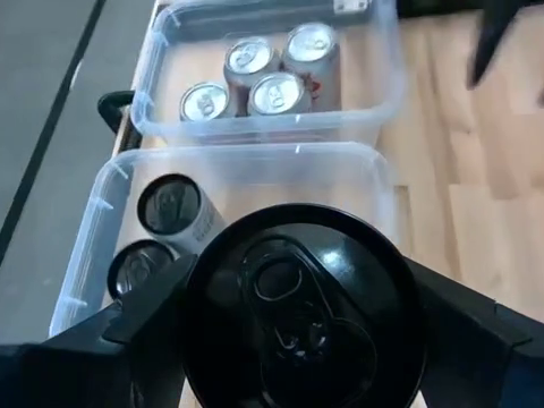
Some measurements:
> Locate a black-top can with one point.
(304, 306)
